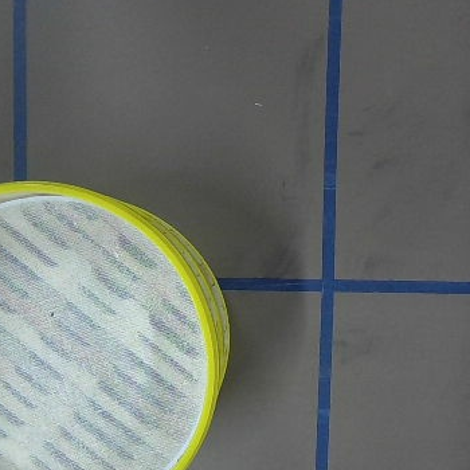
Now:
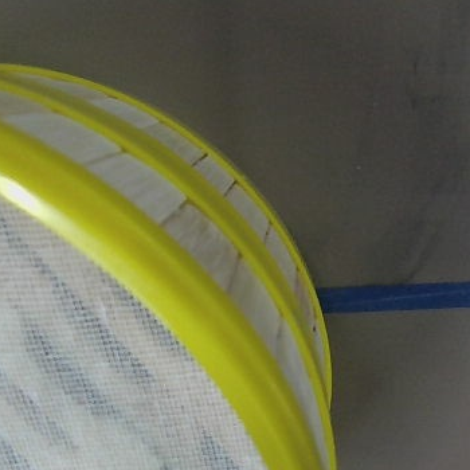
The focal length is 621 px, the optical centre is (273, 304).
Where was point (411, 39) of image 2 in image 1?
[282, 174]
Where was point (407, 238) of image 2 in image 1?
[280, 257]
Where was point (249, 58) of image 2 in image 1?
[215, 176]
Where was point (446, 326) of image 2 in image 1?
[298, 300]
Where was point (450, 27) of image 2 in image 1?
[298, 171]
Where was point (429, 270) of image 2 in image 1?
[290, 273]
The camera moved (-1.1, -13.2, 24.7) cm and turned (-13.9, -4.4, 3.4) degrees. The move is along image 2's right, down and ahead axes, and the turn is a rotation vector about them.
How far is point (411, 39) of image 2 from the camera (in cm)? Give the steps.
Match in image 1: (282, 174)
Lens distortion: small
Corrected for the turn = (282, 174) rotated by (13.9, 4.4, -3.4) degrees = (320, 2)
Shift in x = 320 - 411 = -91 px
Pixels from centre = 320 - 273 = 47 px
Depth = (focal length × move right - pixels from centre × move ahead) / shift = (621 × (-1.1) - 47 × 24.7) / (-91) = (-683.1 - 1160.9) / (-91) = -1844 / (-91) = 20.3 cm
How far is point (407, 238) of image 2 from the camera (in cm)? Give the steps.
Match in image 1: (280, 257)
Lens distortion: small
Corrected for the turn = (280, 257) rotated by (13.9, 4.4, -3.4) degrees = (322, 97)
Shift in y = 97 - 238 = -141 px
Pixels from centre = 97 - 304 = -207 px
Depth = (focal length × move down - pixels from centre × move ahead) / shift = (621 × (-13.2) - (-207) × 24.7) / (-141) = (-8197.2 - (-5112.9)) / (-141) = -3084.3 / (-141) = 21.9 cm
